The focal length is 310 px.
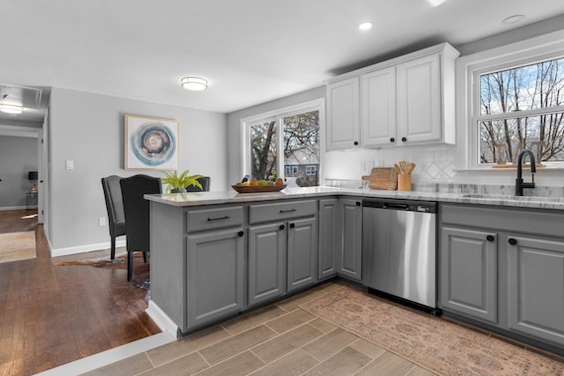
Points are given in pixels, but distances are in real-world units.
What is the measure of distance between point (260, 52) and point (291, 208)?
1627 mm

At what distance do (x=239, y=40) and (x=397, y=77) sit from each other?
1.51 meters

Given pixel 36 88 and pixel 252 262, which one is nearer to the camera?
pixel 252 262

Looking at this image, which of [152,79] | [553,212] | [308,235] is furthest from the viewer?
[152,79]

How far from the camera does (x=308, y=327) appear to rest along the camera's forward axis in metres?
2.18

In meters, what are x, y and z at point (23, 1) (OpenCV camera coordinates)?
(-1.80, -1.30, 2.14)

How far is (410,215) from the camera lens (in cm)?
246

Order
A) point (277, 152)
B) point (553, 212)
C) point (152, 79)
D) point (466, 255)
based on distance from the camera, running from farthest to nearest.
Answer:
point (277, 152) → point (152, 79) → point (466, 255) → point (553, 212)

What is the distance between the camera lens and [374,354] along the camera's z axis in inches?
72.9

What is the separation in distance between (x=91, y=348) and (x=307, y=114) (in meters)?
3.69

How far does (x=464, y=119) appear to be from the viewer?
9.24 ft

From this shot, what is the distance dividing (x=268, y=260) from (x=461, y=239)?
1415mm

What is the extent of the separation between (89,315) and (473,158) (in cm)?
348

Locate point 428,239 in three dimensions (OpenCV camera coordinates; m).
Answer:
(1.12, 0.40, 2.36)

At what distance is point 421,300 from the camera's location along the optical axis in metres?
2.41

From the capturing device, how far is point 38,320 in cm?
225

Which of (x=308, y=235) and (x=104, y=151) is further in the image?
(x=104, y=151)

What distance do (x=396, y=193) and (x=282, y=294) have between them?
1.29 m

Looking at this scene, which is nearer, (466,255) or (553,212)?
(553,212)

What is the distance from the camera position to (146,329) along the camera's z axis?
2.13 meters

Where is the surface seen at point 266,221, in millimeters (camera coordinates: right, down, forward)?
(-121, 257, 2384)

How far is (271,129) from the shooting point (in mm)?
5127

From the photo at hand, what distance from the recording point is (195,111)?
18.1 feet
